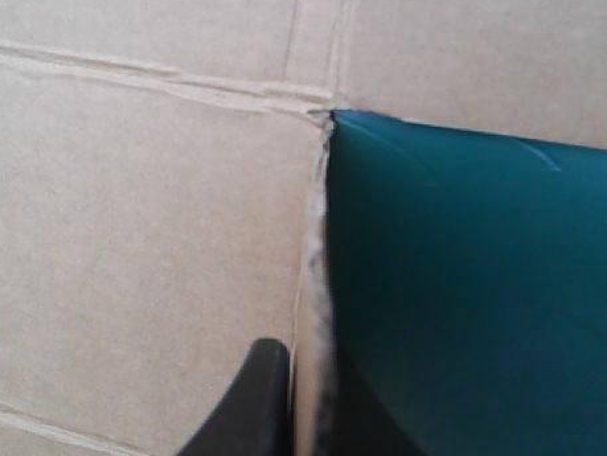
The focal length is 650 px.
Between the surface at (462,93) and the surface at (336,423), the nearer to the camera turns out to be the surface at (336,423).
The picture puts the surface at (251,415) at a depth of 3.6 inches.
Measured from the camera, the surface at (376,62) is 5.3 inches away.
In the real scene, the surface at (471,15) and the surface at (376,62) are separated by 0.8 inches, point to point.
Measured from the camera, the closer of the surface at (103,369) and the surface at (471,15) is the surface at (471,15).
